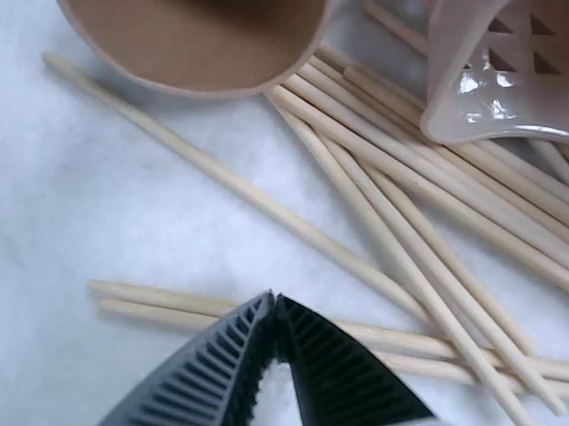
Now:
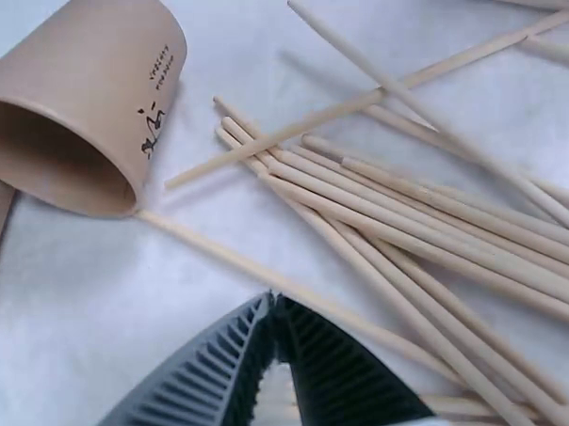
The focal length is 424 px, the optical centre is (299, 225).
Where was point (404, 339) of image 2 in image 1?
[381, 272]
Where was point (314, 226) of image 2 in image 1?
[303, 140]
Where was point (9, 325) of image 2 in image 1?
out of view
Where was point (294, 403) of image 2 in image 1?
hidden
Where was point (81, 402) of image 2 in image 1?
[17, 295]
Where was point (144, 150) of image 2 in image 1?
moved
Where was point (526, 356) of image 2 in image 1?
[499, 305]
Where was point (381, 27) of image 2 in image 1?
out of view
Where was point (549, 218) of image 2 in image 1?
[550, 171]
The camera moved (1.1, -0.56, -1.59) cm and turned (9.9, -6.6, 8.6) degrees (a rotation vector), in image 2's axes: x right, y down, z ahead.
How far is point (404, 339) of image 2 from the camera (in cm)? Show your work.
In image 1: (381, 272)
Lens distortion: small
Without the rotation = (381, 272) rotated by (-9.9, 6.6, -8.6) degrees = (449, 333)
Shift in x = 449 - 404 = 45 px
Pixels from centre = 449 - 299 = 150 px
Depth = (focal length · move right - pixels from centre · move ahead) / shift = (424 · 1.1 - 150 · (-1.59)) / 45 = (466.4 - (-238.5)) / 45 = 704.9 / 45 = 15.7 cm
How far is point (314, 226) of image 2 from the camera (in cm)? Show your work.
In image 1: (303, 140)
Lens distortion: small
Without the rotation = (303, 140) rotated by (-9.9, 6.6, -8.6) degrees = (344, 211)
Shift in x = 344 - 314 = 30 px
Pixels from centre = 344 - 299 = 45 px
Depth = (focal length · move right - pixels from centre · move ahead) / shift = (424 · 1.1 - 45 · (-1.59)) / 30 = (466.4 - (-71.55)) / 30 = 537.95 / 30 = 17.9 cm
